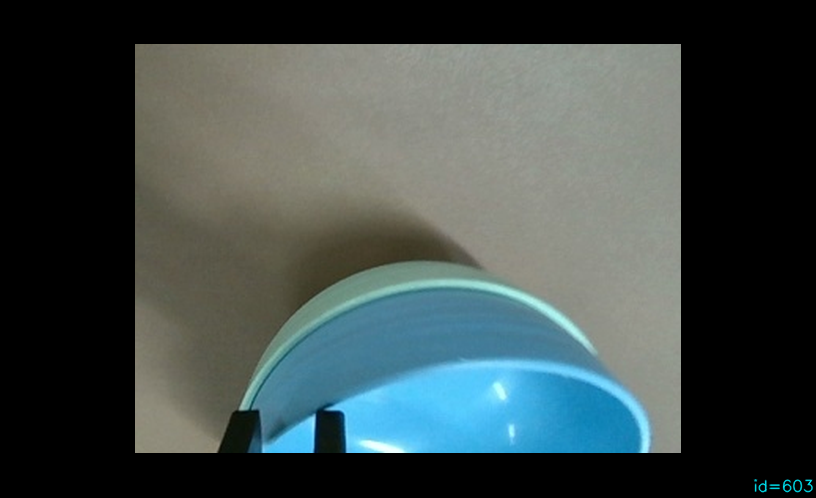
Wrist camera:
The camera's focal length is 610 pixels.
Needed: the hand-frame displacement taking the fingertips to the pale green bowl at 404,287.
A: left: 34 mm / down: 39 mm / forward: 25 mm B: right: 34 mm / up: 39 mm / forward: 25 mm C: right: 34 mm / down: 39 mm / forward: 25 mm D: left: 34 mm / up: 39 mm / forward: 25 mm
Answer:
B
